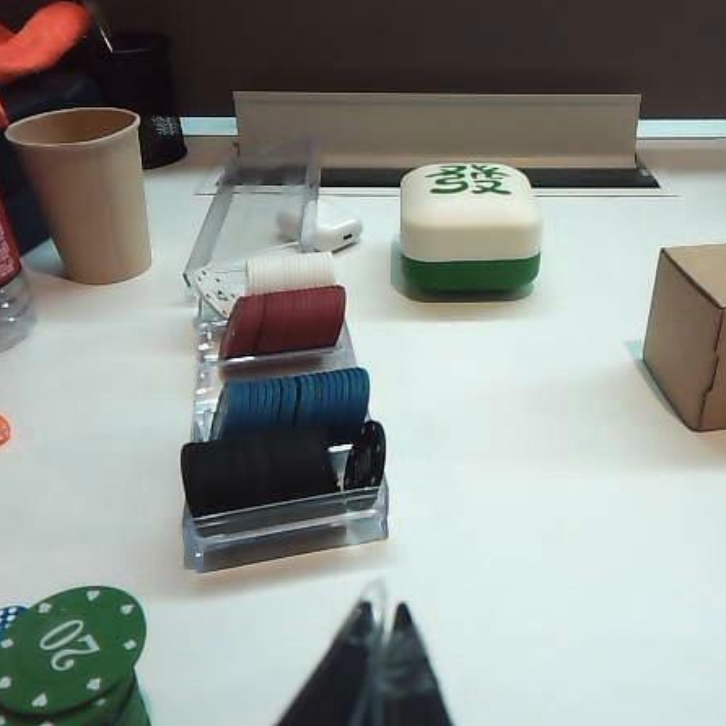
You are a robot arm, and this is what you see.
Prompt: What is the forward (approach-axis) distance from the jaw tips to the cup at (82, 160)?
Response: The fingertips would come level with the cup at (82, 160) after a forward move of 34.8cm.

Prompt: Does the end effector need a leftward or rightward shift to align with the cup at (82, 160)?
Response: In this image, the cup at (82, 160) sits on the gripper's left.

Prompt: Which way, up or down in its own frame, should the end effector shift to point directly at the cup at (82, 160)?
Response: For pointing at the cup at (82, 160), the required vertical shift in the tool frame is down.

